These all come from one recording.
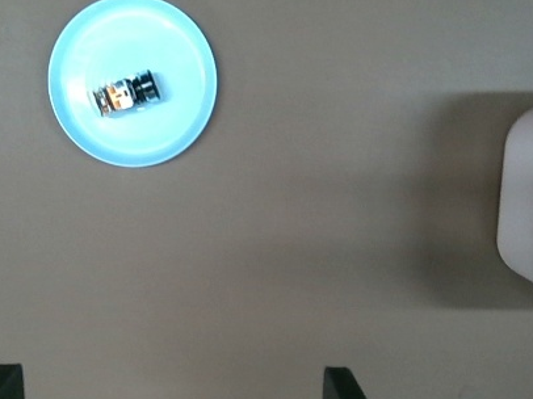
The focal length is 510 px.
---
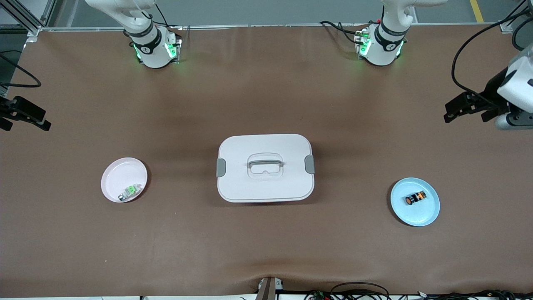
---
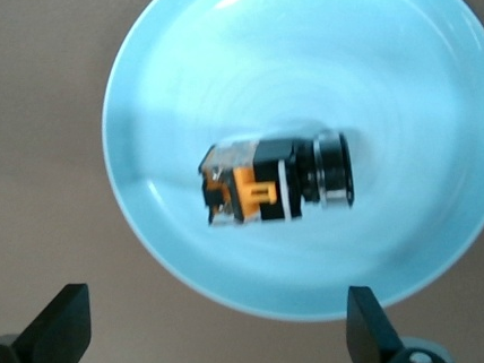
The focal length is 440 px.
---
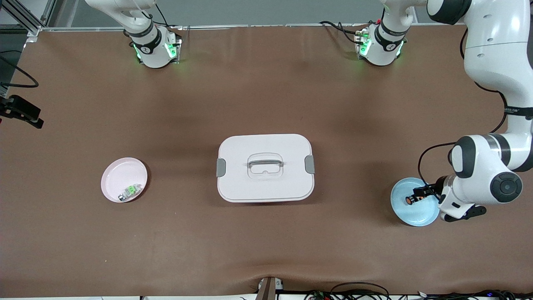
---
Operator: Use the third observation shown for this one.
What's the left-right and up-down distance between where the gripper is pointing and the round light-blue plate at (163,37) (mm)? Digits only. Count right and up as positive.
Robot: [-28, 107]
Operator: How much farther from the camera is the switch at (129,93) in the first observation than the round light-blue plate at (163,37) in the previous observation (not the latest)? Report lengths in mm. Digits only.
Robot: 341
